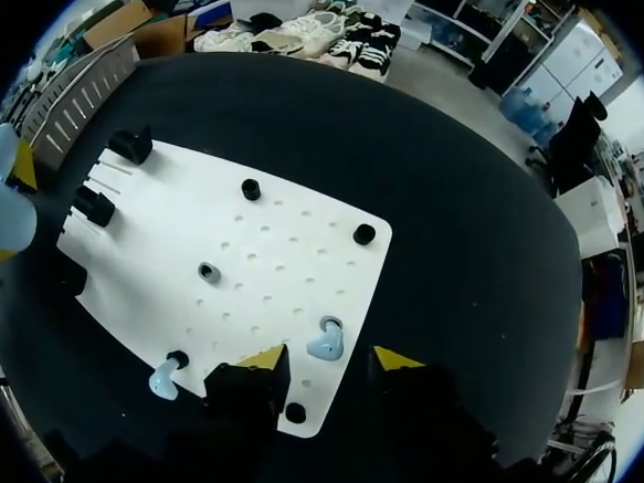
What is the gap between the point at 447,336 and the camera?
149 millimetres

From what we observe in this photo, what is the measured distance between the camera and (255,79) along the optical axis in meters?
0.208

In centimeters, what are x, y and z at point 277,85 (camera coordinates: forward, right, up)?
(20.6, -4.8, 16.7)

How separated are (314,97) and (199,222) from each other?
163 mm

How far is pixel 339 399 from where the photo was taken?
0.128 m

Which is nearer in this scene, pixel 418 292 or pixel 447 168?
pixel 418 292

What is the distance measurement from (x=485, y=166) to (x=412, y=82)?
1870 millimetres

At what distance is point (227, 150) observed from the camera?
173mm

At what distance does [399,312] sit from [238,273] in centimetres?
11.1

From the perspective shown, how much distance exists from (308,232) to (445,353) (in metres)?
0.137

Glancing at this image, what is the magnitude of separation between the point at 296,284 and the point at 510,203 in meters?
0.252

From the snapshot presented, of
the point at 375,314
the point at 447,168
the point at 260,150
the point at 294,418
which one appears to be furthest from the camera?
the point at 447,168

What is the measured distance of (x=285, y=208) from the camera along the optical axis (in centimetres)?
15.4

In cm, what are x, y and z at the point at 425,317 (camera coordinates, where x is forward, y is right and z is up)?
(15.2, 7.6, -5.5)

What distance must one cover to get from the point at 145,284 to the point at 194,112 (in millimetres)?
172

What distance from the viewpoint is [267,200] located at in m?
0.154

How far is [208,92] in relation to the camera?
196 millimetres

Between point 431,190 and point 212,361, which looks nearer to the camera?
point 212,361

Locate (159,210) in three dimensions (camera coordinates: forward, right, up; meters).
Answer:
(0.143, -0.121, 0.026)

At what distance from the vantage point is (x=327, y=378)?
12.5 centimetres

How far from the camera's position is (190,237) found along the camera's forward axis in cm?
14.1

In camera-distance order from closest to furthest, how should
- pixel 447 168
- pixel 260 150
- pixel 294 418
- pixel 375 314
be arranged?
pixel 294 418 < pixel 375 314 < pixel 260 150 < pixel 447 168
